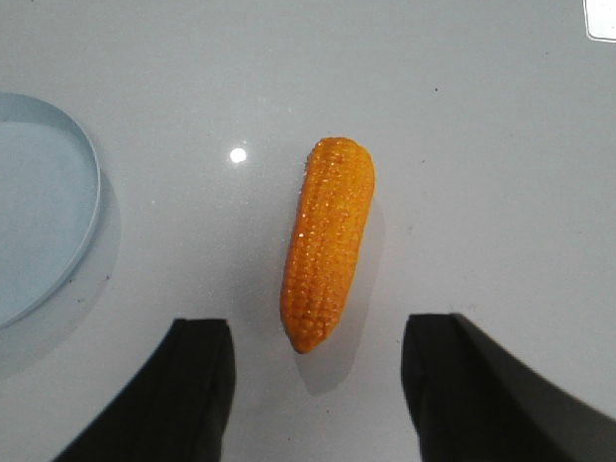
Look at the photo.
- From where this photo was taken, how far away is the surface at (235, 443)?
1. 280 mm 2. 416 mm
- 1. 280 mm
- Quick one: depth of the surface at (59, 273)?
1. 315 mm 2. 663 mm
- 1. 315 mm
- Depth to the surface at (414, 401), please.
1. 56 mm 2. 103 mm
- 2. 103 mm
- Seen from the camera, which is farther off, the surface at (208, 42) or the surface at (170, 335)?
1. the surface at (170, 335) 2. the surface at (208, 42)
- 2. the surface at (208, 42)
